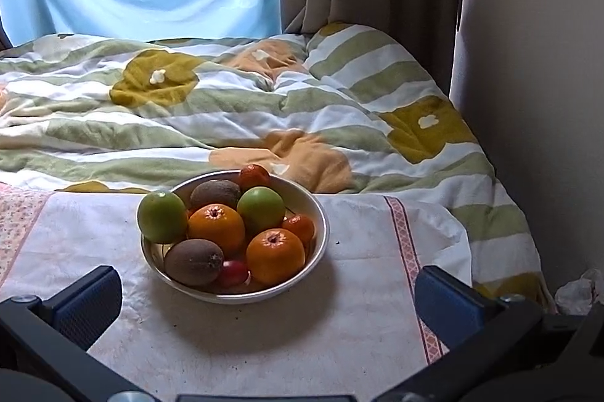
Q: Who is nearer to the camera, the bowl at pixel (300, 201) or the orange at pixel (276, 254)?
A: orange
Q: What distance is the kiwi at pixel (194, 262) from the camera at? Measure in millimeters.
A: 414
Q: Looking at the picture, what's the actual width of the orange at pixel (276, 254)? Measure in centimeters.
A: 5.7
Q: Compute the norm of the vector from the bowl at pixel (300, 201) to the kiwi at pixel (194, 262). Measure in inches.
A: 6.4
